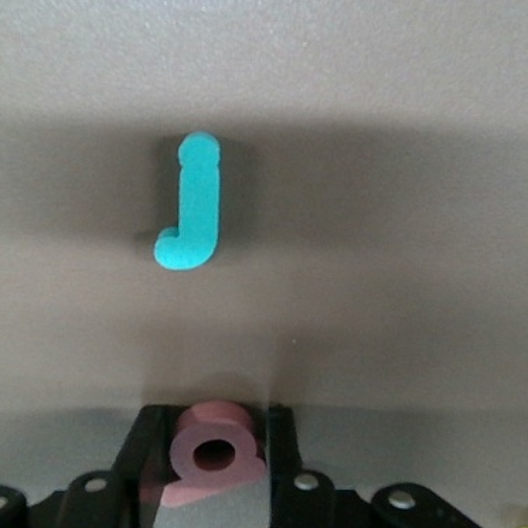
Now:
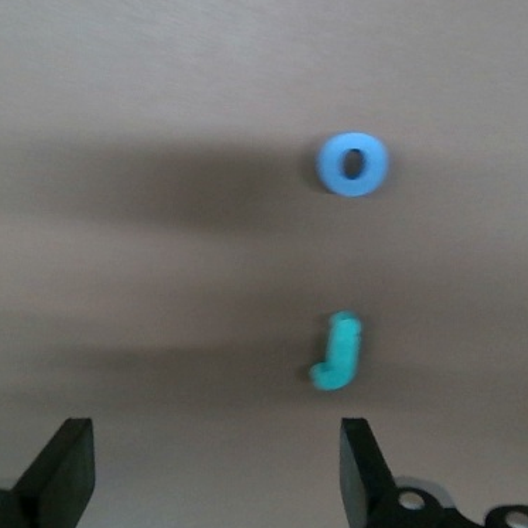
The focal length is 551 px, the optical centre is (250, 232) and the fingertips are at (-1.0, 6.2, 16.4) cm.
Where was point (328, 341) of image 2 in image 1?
[179, 187]
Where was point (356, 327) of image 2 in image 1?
[213, 154]
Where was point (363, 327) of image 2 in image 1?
[222, 152]
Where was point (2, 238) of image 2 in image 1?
out of view
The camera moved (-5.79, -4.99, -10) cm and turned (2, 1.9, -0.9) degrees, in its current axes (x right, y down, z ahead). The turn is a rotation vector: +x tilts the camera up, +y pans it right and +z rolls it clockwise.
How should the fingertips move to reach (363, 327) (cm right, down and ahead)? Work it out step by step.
Match in image 1: (222, 152)
Lens distortion: small
With the camera's turn undone = (222, 152) rotated by (-2, -1.9, 0.9) degrees = (205, 171)
Parallax in x = 205 - 363 = -158 px
Pixels from centre = 205 - 250 = -45 px
Depth = (focal length * move right - pixels from centre * move ahead) / parallax = (551 * (-5.79) - (-45) * (-10)) / (-158) = (-3190.29 - 450) / (-158) = -3640.29 / (-158) = 23.0 cm
Right of the camera = (x - centre x) * depth / focal length = (363 - 250) * 23.0 / 551 = 4.7 cm
Down from the camera = (y - centre y) * depth / focal length = (327 - 232) * 23.0 / 551 = 4.0 cm
Offset = (right, down, depth) - fingertips = (4.7, 4.0, 23.0) - (-1.0, 6.2, 16.4) = (5.7, -2.2, 6.6) cm
Between the fingers? no
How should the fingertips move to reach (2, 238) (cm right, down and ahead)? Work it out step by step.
Match in image 1: out of view, so can't triangulate
Depth by eye ≈ 20.8 cm
Right of the camera = (x - centre x) * depth / focal length = (2 - 250) * 20.8 / 551 = -9.4 cm
Down from the camera = (y - centre y) * depth / focal length = (238 - 232) * 20.8 / 551 = 0.2 cm
Offset = (right, down, depth) - fingertips = (-9.4, 0.2, 20.8) - (-1.0, 6.2, 16.4) = (-8.4, -6.0, 4.4) cm
Between the fingers? no
